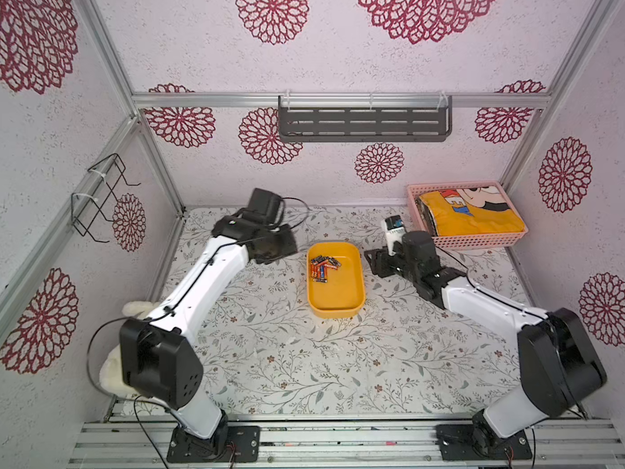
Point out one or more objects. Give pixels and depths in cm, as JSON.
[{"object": "yellow cartoon folded shirt", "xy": [467, 211], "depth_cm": 112.2}]
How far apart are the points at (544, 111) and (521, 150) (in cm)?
14.2
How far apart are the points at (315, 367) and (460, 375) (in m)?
0.376
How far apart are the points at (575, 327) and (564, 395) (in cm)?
9.4
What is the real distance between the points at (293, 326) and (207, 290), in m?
0.496
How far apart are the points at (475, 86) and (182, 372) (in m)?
1.010
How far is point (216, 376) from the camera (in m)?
0.860
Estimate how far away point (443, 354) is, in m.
0.895
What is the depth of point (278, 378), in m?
0.853
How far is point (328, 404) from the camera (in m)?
0.815
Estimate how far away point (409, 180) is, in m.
1.203
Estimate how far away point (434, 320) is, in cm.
95.8
